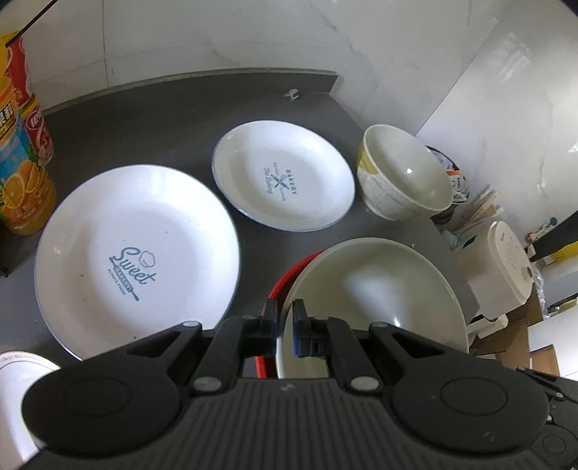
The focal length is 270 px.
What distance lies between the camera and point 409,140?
0.349 m

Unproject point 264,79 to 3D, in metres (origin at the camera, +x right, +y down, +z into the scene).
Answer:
(-0.037, -0.266, 0.380)

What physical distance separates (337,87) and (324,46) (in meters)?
0.117

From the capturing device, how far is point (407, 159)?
1.176 ft

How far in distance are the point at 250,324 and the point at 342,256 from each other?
0.094 m

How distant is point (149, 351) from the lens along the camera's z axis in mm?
75

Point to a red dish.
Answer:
(294, 273)

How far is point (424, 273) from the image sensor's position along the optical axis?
0.616ft

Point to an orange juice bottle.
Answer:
(22, 181)

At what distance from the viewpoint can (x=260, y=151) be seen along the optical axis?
1.072ft

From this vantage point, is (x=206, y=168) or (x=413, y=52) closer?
(x=206, y=168)

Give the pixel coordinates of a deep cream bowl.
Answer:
[401, 174]

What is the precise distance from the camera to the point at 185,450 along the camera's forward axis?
3.7cm

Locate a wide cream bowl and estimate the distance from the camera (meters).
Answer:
[376,300], 0.205 meters

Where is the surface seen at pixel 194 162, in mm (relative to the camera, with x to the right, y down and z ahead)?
(-113, -98, 303)

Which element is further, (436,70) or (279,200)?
(436,70)

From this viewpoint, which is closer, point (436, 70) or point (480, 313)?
point (480, 313)

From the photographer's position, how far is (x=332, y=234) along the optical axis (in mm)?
310

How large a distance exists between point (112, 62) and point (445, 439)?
42.7 cm

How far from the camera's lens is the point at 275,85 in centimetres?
39.9

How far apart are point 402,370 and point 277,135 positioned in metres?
0.325
